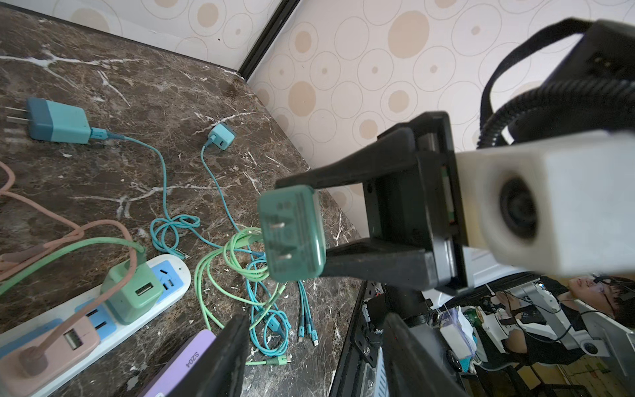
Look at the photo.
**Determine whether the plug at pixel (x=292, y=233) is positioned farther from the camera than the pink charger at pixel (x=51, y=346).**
no

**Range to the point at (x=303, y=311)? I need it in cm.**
It's roughly 38.7 cm from the lens.

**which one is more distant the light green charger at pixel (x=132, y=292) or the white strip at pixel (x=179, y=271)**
The white strip is farther.

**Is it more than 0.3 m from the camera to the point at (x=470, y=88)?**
yes

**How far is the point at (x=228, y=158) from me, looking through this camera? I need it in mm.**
It's 474 mm away.

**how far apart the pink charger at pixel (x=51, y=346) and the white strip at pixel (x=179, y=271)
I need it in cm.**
They're about 12.0 cm apart.

